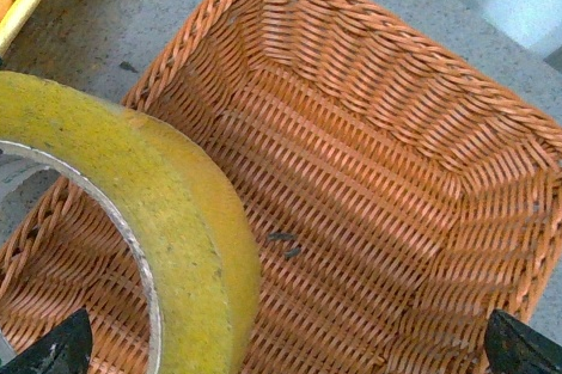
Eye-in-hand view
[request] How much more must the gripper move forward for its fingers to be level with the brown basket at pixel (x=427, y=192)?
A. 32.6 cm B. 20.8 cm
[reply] B. 20.8 cm
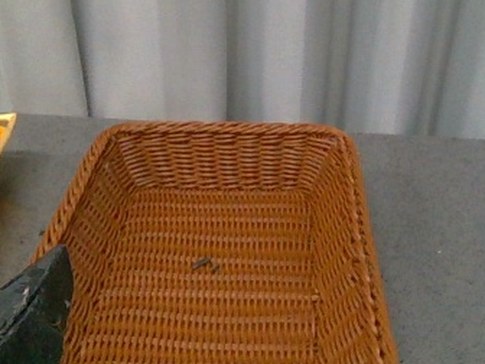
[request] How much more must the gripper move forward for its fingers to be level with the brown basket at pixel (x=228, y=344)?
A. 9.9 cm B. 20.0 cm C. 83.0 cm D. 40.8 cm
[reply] B. 20.0 cm
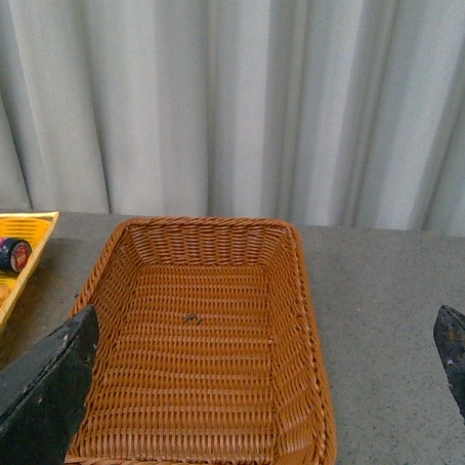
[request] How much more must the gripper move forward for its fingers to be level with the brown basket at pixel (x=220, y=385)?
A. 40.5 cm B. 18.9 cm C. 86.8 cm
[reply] B. 18.9 cm
